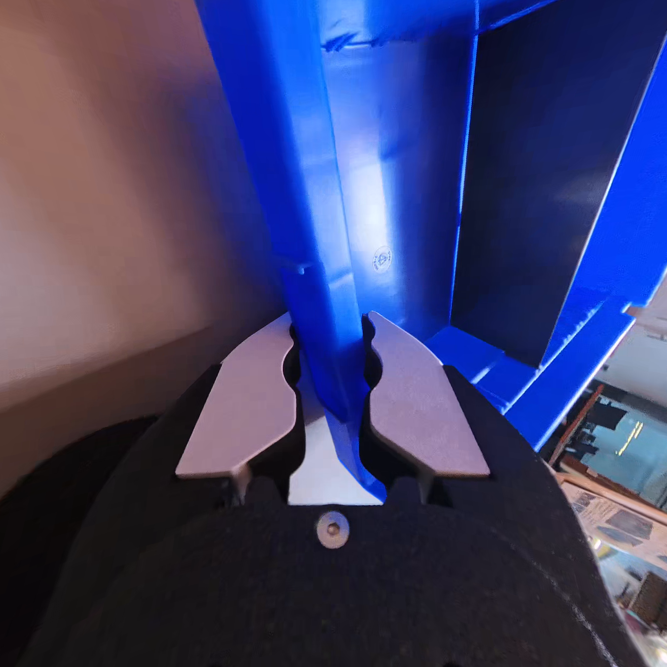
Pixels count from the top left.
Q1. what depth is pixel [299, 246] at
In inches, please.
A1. 3.3

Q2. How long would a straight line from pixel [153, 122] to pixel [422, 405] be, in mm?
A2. 118

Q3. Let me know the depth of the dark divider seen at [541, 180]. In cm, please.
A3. 15.0

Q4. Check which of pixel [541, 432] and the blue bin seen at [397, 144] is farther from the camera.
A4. pixel [541, 432]

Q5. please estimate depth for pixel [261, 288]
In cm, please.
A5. 13.0

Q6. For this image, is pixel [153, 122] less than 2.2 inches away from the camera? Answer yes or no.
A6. No

